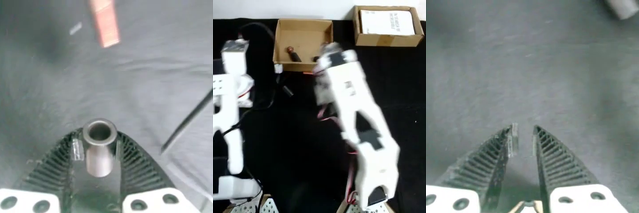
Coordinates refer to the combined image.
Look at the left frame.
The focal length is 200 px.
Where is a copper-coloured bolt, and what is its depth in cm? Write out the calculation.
Position in the image: (105, 22)
Edges: (94, 24), (116, 20)
Apparent span = sqrt((116 - 94)^2 + (24 - 20)^2) = 22 px
Physical span ≈ 1.6 cm
Distance from the camera = focal length * physical span / apparent span = 200 * 1.6 / 22 = 14.5 cm
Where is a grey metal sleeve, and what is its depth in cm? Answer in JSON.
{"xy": [98, 156], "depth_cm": 11.7}
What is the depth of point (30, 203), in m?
0.073
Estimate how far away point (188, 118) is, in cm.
18.9
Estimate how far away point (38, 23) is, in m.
0.147
